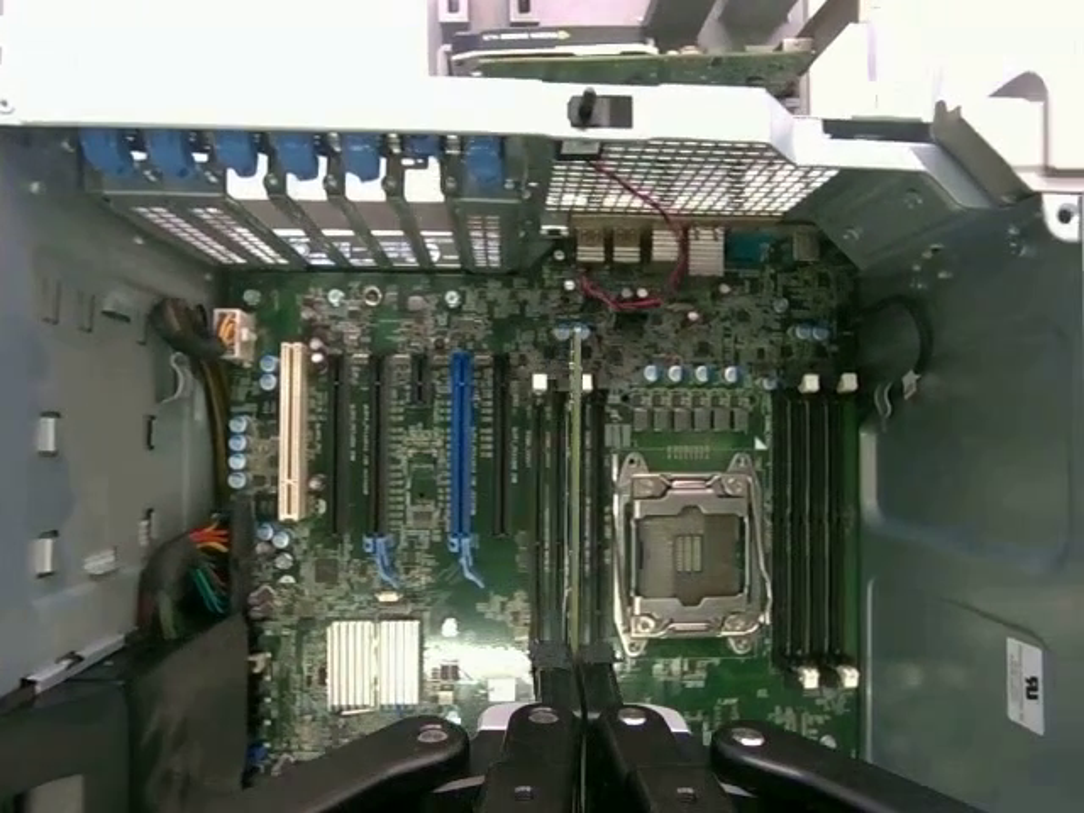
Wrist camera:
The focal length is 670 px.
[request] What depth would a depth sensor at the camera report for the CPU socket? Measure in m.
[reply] Looks like 0.341m.
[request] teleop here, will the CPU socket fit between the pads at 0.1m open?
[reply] yes
